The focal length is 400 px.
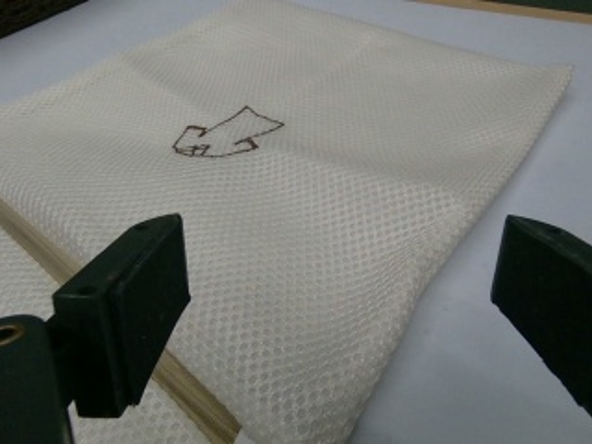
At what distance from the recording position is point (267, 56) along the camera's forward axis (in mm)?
318

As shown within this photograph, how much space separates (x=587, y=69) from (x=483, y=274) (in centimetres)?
22.3

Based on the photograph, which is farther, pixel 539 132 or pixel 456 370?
pixel 539 132

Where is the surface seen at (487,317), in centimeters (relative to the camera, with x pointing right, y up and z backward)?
(7.9, -3.9, -16.4)

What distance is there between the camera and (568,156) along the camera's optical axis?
0.747 ft

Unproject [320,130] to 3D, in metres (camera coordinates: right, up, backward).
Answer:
(0.016, 0.057, -0.251)

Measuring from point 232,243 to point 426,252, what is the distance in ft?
0.295

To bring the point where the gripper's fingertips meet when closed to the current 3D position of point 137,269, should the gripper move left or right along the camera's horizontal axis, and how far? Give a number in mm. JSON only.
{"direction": "left", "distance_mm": 40}

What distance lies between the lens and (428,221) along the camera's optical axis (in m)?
0.196

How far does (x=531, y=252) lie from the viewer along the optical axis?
0.274 ft

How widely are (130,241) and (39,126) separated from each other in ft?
0.790

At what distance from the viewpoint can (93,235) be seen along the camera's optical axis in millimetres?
193

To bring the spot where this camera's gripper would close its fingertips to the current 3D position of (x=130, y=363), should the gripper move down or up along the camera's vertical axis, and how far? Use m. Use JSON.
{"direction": "down", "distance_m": 0.018}

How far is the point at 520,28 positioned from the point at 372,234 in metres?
0.281

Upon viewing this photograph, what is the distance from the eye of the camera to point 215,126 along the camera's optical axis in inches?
10.18

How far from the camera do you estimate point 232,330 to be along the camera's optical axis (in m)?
0.159

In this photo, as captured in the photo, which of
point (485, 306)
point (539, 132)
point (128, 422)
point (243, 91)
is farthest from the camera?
point (243, 91)

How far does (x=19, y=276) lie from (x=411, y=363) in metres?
0.176

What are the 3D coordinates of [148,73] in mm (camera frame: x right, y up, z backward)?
(-113, 115, -311)

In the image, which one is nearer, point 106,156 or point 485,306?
point 485,306

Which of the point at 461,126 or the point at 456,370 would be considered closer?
the point at 456,370

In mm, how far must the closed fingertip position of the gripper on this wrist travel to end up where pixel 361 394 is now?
63

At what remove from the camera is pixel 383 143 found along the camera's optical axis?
0.787 feet

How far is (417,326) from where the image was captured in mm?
163

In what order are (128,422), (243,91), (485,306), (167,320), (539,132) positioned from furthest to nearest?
1. (243,91)
2. (539,132)
3. (485,306)
4. (128,422)
5. (167,320)

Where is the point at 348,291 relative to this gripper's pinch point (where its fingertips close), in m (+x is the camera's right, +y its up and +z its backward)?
(0.011, -0.023, -0.058)

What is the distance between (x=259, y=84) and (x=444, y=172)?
5.84 inches
